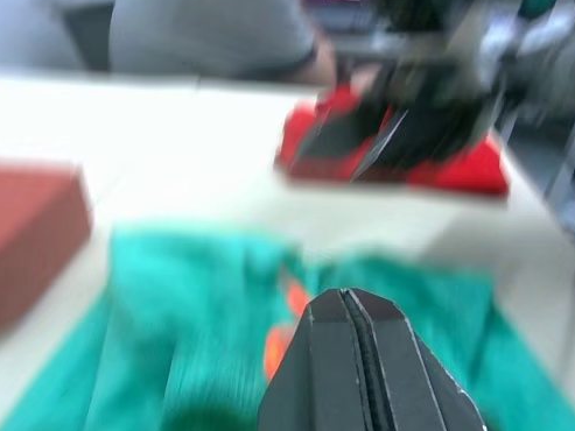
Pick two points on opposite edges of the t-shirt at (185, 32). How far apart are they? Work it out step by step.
Real size: about 38.7 cm
Edge pixels: (111, 32), (313, 32)
Size in the image = 313 - 111 = 202 px
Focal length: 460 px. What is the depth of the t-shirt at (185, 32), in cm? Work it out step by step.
Distance from the camera = focal length * real size / size in the image = 460 * 38.7 / 202 = 88.1 cm
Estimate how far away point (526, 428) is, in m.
0.207
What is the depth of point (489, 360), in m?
0.240
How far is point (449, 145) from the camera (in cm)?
25.1
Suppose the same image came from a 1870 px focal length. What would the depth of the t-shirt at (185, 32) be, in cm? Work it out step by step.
Distance from the camera = focal length * real size / size in the image = 1870 * 38.7 / 202 = 358.3 cm
